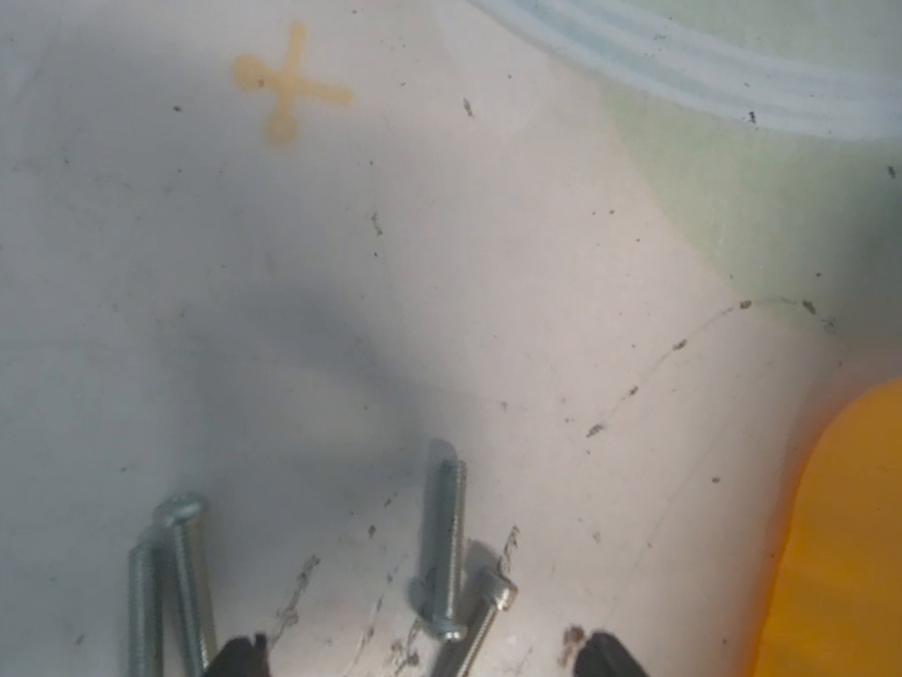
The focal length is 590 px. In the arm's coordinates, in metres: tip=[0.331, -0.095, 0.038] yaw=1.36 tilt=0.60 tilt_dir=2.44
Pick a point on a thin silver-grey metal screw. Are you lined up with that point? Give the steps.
Thin silver-grey metal screw: pixel (452, 669)
Spot straight below the gripper: (377, 577)
Gap right in the image ≈ 0.015 m
Gap up in the image ≈ -0.018 m
Image right, in the arm's axes = (cos(yaw), sin(yaw)) = (cos(1.36), sin(1.36)) = (0.209, 0.978)
Image up, in the arm's axes = (-sin(yaw), cos(yaw)) = (-0.978, 0.209)
Move = gap right * image right + gap up * image up = 0.015 * (0.209, 0.978) + (-0.018) * (-0.978, 0.209) = (0.021, 0.011) m
Goal = tip + move = (0.331, -0.095) + (0.021, 0.011) = (0.352, -0.084) m
Distance to move = sqrt(0.021^2 + 0.011^2) = 0.024 m
Lined up (within 0.02 m)? 0.024 >= 0.02, so no
